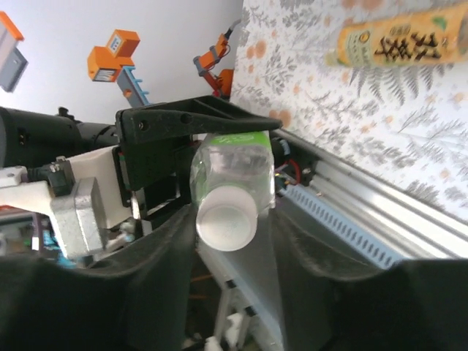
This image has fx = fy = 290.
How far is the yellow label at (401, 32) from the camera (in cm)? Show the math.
Actual size ≈ 6.0 cm
Endpoints: (398, 15), (409, 65)
Size in pixels = √((409 - 398)² + (65 - 15)²) = 51 px
Depth = focal length × actual size / size in pixels = 290 × 6.0 / 51 = 34.1 cm
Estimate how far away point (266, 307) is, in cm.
76.3
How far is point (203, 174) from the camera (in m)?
0.190
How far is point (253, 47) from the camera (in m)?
0.685
